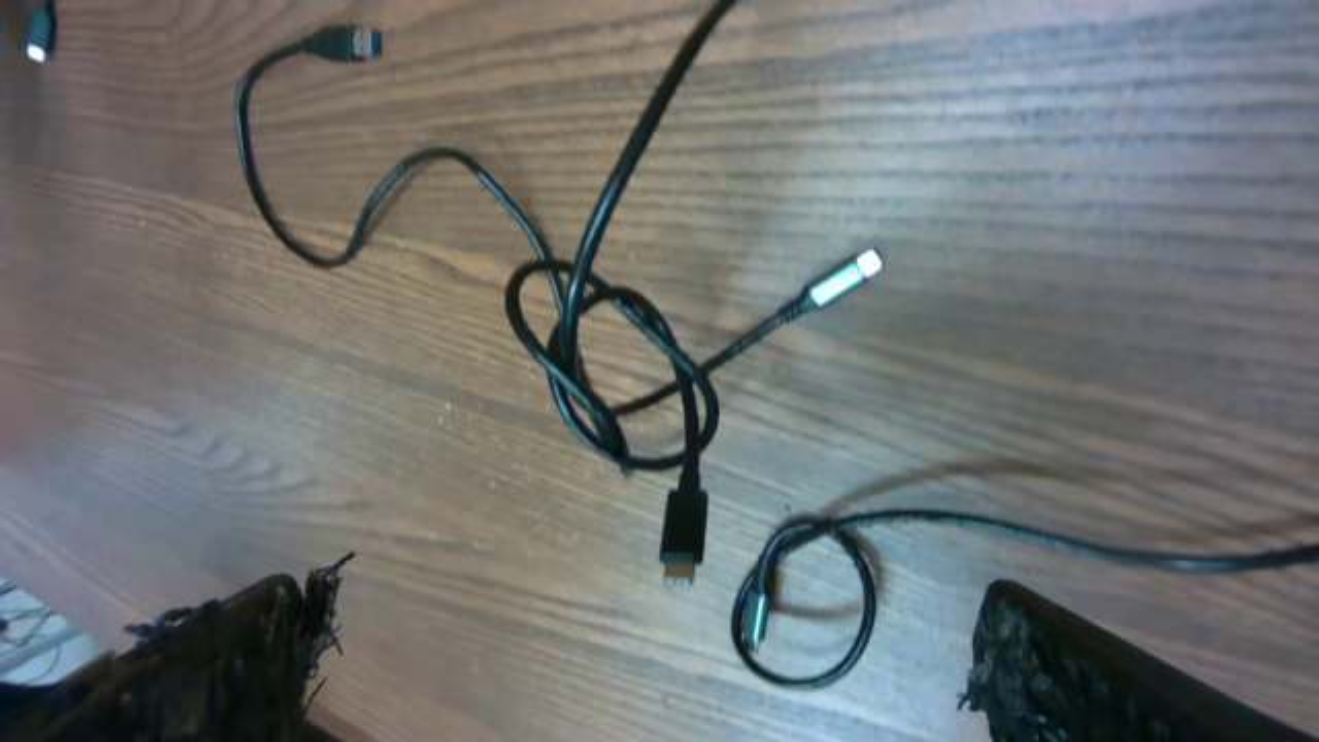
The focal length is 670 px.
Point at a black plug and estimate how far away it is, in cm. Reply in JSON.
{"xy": [689, 501], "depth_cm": 19.7}
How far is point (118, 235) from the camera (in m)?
0.458
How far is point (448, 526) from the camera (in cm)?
37.9
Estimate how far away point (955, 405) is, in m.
0.248
